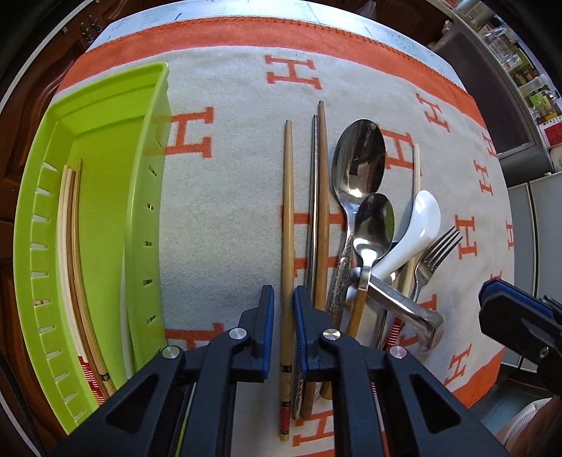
What's the depth of the small spoon located at 373,221 in this frame?
=> 12.9 centimeters
For this image, determine the depth of the bamboo chopstick located at 288,217.
=> 13.0 centimeters
Depth to the fork located at 435,253, please.
=> 14.4 centimeters
Order the white ceramic spoon located at 417,224 and the green utensil tray located at 140,182 by distance to the camera: which is closest?
=> the green utensil tray
Any idea how far the bamboo chopstick located at 288,217 is from the fork located at 435,253?
=> 12.6 centimeters
